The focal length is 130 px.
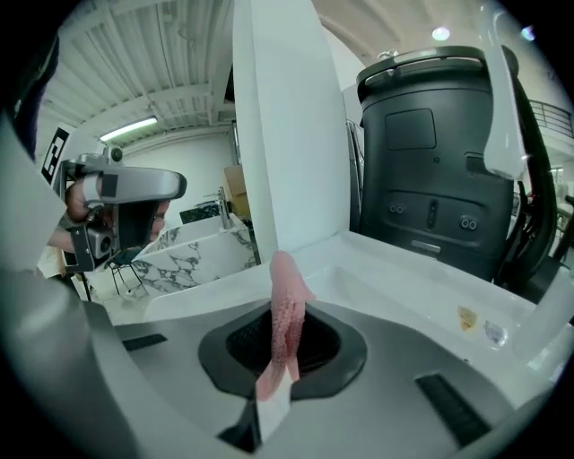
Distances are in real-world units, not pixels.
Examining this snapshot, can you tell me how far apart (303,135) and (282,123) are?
52mm

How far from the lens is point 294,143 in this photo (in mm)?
241

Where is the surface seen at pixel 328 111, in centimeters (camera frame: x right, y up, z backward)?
(9.7, 29.0, -25.5)

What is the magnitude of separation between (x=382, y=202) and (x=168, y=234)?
3.534ft

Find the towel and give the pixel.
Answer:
[288, 313]

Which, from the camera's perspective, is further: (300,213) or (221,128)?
(221,128)

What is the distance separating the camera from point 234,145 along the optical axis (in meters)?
1.729

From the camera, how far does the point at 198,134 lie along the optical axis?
99.88 inches

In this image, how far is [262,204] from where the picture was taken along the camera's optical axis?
309 mm

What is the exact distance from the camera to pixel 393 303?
0.524ft

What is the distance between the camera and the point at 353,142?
0.692 m

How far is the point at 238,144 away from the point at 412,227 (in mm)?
2189

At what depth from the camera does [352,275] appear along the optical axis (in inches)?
9.03

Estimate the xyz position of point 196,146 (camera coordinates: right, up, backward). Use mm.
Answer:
(-2276, 2131, -2663)

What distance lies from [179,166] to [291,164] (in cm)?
384.9

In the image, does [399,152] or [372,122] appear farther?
[372,122]

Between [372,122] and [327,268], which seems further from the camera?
[372,122]

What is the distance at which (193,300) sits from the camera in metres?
0.192
